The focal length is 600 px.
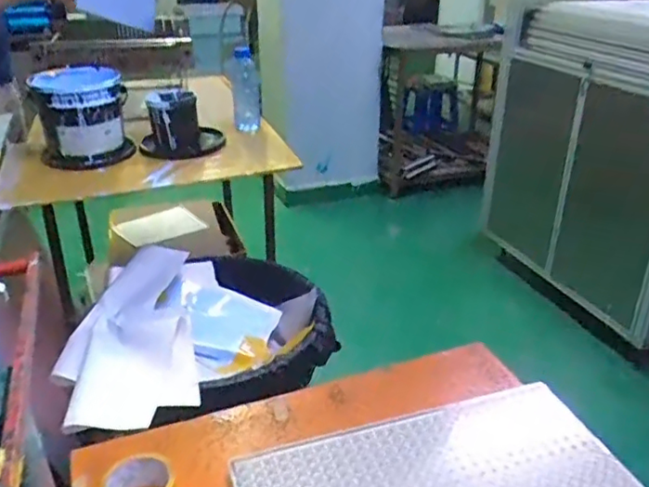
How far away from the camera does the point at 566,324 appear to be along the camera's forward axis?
2134 millimetres

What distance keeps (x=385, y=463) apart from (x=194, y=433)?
290 millimetres

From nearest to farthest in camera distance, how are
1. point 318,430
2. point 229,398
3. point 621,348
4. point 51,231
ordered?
point 318,430
point 229,398
point 51,231
point 621,348

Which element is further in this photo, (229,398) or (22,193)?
(22,193)

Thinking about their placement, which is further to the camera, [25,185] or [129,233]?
[129,233]

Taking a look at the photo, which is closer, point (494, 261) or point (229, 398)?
point (229, 398)

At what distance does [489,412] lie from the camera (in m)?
0.90

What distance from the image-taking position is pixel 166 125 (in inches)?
58.80

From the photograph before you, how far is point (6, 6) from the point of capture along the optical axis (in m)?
1.95

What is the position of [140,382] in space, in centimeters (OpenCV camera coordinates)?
(-34.4, 26.0, 112.8)

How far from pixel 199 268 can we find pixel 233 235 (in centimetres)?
94.7

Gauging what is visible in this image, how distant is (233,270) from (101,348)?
38.6 cm

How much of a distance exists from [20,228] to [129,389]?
861mm

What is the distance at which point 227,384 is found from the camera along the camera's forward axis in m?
1.13

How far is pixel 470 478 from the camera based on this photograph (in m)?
0.80

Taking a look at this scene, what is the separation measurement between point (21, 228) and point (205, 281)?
2.117 ft

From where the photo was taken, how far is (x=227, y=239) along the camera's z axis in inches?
91.96

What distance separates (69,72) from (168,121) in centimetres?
25.9

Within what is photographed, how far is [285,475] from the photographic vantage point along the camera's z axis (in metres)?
0.82

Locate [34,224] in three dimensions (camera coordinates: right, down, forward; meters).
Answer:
(-0.861, -0.057, 1.791)

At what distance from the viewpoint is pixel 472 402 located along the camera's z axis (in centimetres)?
90.4

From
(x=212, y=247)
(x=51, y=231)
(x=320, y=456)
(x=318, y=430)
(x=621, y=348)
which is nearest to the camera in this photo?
(x=320, y=456)

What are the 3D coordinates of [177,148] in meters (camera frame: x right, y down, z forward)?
(-0.371, -0.241, 1.520)
